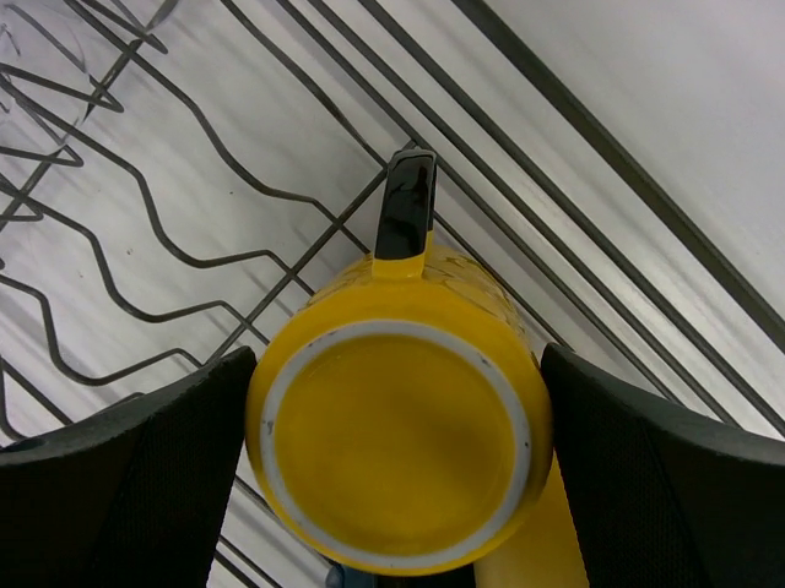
Is the right half of the image free of the part of the rack at pixel (131, 48)?
Yes
Should the operator aim the camera further left or right to frame the rack at pixel (131, 48) in the middle?
Left
